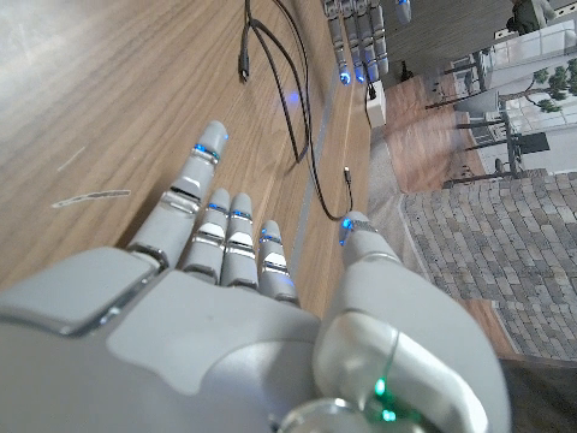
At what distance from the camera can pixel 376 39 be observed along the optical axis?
43.0 cm

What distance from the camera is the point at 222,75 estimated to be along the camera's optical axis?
255mm

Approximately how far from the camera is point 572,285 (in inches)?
16.19

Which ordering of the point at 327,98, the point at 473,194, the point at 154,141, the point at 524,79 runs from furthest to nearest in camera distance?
the point at 524,79, the point at 473,194, the point at 327,98, the point at 154,141

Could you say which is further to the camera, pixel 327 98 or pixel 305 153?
pixel 327 98

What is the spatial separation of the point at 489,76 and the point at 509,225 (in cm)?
56.7

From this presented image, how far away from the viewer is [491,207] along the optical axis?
56.6 centimetres

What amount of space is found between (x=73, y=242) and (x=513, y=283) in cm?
59.7

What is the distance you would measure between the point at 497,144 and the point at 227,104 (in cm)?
72.0

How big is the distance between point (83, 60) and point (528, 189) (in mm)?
741

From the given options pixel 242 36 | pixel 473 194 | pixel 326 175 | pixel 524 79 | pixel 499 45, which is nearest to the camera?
pixel 242 36

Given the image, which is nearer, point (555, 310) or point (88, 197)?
point (88, 197)

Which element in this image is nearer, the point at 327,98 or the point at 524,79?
the point at 327,98

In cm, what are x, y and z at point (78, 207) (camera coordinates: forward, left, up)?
(14.0, 10.7, 0.4)

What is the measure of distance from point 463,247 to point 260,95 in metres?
0.49

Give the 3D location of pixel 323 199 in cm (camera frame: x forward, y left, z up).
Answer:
(42.6, -5.7, 2.5)

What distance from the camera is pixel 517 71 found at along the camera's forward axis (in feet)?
2.58

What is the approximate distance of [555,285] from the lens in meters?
0.42

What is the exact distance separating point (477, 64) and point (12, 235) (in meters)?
1.16

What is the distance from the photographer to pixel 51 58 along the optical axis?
5.49 inches

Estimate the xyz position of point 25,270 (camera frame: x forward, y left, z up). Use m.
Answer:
(0.119, 0.115, -0.022)

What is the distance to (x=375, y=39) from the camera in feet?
1.41

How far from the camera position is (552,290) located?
42.0 cm
